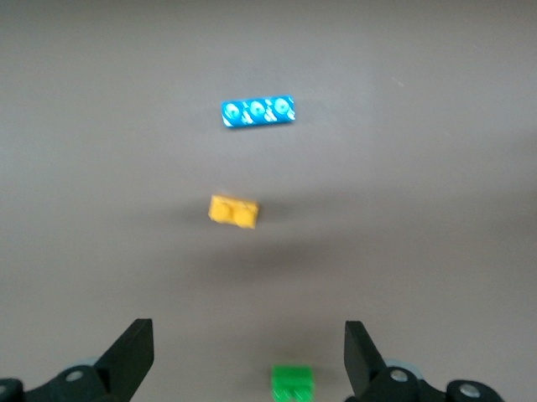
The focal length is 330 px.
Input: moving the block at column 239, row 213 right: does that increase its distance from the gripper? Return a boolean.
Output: False
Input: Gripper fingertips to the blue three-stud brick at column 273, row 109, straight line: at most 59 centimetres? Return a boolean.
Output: True
